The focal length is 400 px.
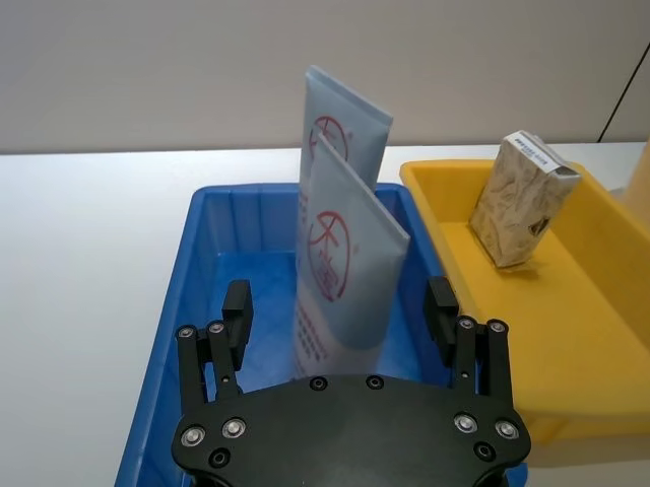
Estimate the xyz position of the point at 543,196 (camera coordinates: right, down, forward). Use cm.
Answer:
(17.9, -4.0, 32.4)

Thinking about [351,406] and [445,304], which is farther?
[445,304]

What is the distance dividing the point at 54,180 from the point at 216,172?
16.7 cm

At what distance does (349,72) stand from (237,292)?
1.222 ft

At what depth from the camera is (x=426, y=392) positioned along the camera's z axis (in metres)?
0.119

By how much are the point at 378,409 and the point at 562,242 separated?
0.383 meters

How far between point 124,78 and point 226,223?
0.199m

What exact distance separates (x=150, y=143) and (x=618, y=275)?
1.639ft

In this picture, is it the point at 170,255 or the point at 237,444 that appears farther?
the point at 170,255

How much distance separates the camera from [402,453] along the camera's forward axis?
10.2 centimetres

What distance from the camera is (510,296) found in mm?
356

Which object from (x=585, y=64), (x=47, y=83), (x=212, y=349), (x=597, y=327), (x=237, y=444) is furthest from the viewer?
(x=585, y=64)

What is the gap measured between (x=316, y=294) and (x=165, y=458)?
12.0cm

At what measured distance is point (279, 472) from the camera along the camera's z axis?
0.097 metres

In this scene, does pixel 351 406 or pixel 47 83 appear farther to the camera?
pixel 47 83

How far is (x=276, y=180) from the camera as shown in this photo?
1.502 ft

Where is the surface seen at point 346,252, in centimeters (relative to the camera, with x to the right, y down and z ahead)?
(0.9, 0.3, 16.5)

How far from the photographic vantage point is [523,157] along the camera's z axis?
337 mm

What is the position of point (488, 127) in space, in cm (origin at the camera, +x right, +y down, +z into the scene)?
(23.1, -16.6, 56.1)

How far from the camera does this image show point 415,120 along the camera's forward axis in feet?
1.730

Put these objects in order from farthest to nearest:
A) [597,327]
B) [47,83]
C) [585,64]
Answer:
[585,64] > [47,83] > [597,327]

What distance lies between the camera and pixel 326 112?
0.815 feet

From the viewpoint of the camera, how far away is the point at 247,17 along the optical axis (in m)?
0.403
